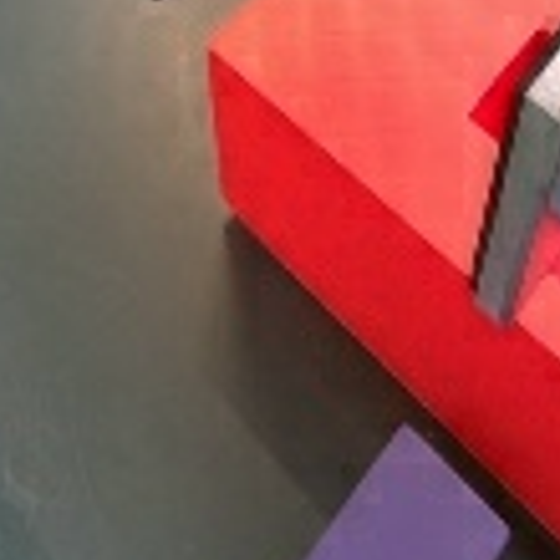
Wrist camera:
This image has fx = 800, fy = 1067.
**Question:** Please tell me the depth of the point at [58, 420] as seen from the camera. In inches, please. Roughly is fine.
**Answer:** approximately 9 in

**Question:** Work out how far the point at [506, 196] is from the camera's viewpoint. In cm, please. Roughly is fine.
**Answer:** approximately 13 cm

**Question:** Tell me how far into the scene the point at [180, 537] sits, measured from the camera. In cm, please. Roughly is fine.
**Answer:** approximately 21 cm

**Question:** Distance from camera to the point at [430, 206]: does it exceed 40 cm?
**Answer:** no

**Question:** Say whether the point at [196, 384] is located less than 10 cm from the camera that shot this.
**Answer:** no

